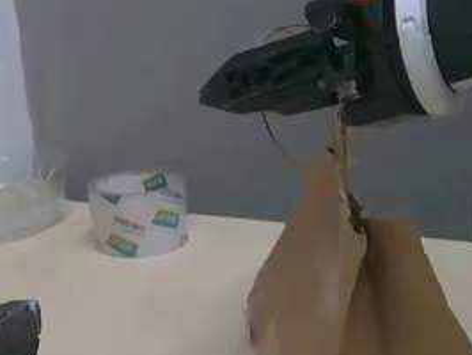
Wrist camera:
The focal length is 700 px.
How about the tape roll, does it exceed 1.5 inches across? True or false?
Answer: true
